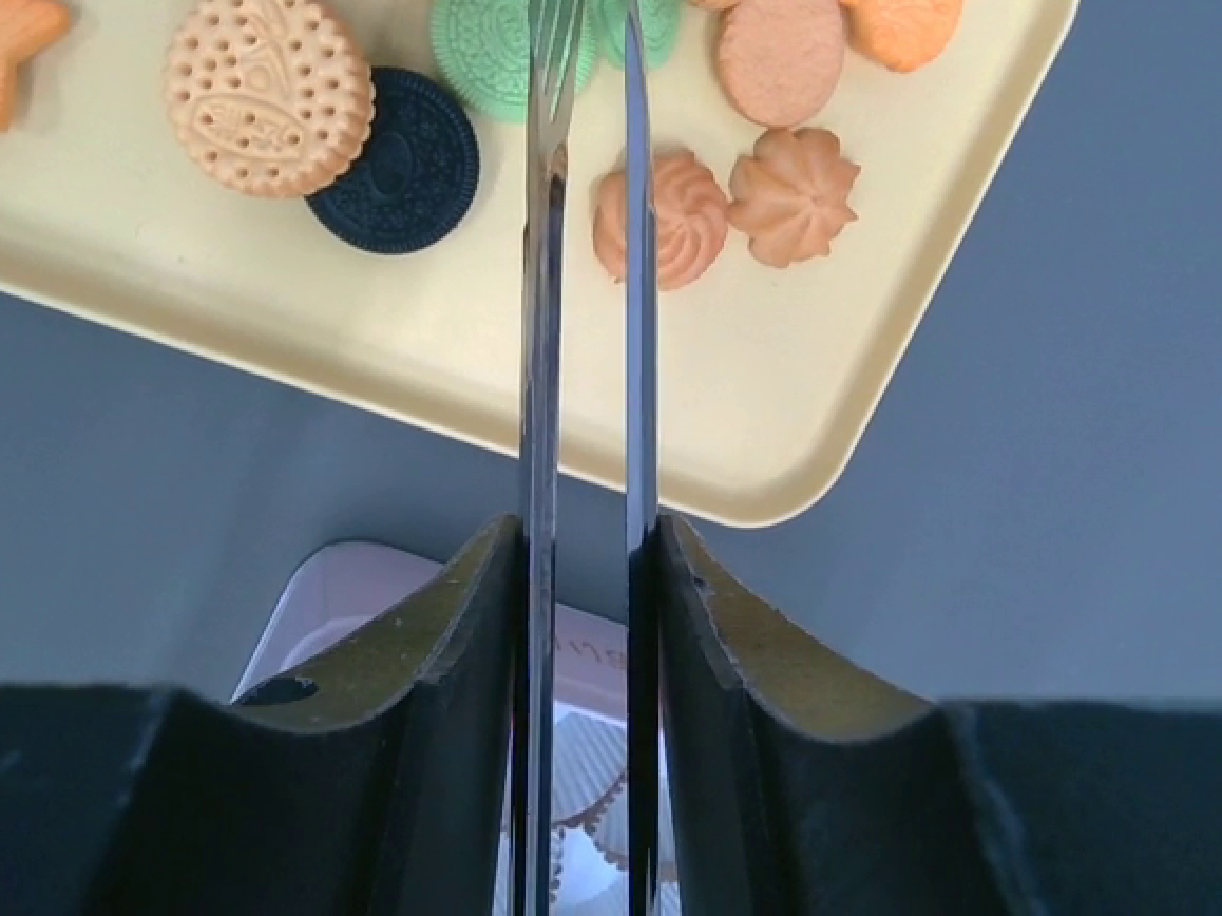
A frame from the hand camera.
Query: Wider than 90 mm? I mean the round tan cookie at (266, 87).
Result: nope
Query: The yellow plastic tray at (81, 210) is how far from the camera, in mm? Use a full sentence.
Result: From the viewpoint of this photo, the yellow plastic tray at (81, 210) is 201 mm away.
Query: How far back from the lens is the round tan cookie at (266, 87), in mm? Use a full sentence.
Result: The distance from the camera to the round tan cookie at (266, 87) is 189 mm.
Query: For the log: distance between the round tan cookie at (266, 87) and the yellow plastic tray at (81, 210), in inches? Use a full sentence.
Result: In the real scene, the round tan cookie at (266, 87) and the yellow plastic tray at (81, 210) are separated by 2 in, point to point.
